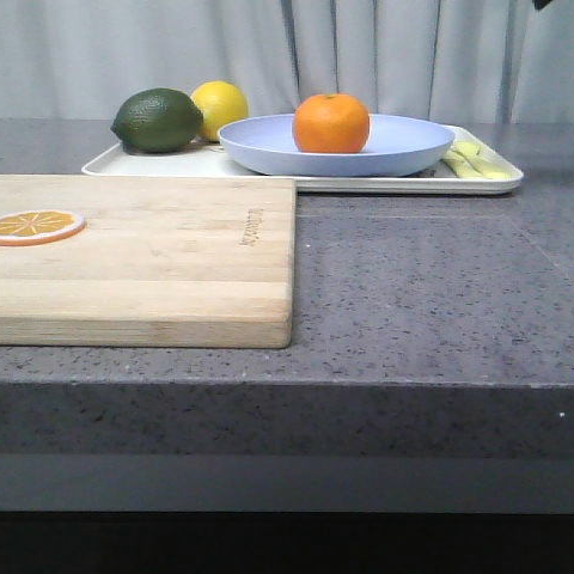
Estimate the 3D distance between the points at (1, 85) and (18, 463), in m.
0.70
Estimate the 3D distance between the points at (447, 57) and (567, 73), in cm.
17.0
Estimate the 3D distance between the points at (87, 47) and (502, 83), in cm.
58.2
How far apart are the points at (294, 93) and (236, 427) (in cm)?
64.6
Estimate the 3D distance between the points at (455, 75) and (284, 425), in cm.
68.9
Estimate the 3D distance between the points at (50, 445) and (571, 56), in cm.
82.7
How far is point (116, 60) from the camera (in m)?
0.82
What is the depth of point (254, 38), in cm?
82.9
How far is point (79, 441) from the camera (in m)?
0.26
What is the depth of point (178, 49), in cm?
79.6
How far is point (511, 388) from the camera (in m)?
0.24
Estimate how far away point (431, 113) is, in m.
0.82
